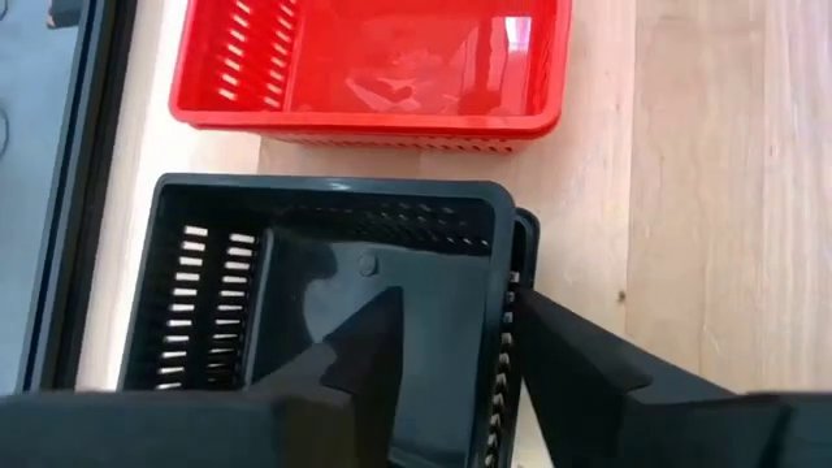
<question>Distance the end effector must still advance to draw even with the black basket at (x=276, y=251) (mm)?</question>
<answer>85 millimetres</answer>
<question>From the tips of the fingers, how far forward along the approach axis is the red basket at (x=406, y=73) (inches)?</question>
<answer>4.8 inches</answer>
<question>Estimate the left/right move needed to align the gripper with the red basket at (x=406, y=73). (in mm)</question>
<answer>17 millimetres left</answer>
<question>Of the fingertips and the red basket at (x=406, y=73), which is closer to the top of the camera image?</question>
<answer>The red basket at (x=406, y=73)</answer>
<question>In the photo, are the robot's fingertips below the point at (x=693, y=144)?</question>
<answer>Yes</answer>
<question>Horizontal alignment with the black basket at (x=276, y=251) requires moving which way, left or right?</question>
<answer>Left</answer>
